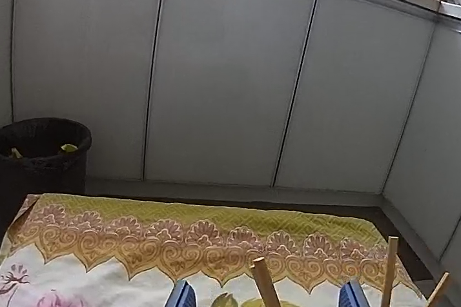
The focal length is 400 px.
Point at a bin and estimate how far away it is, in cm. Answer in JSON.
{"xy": [41, 159], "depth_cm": 71.8}
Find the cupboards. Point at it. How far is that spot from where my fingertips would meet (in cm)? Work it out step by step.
Where the fingertips would meet: pixel (269, 299), depth: about 13.1 cm
Cupboards: pixel (232, 75), depth: about 103.1 cm
Forward = object depth - fingertip depth = 103.1 - 13.1 = 90.0 cm
Right of the fingertips: about -10.2 cm
Down from the fingertips: about -35.5 cm
Straight-line distance = sqrt(forward^2 + right^2 + down^2) = sqrt(90.0^2 + (-10.2)^2 + (-35.5)^2) = 97.3 cm
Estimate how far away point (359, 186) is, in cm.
134.4
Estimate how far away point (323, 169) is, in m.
1.268
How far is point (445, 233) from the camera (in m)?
1.052
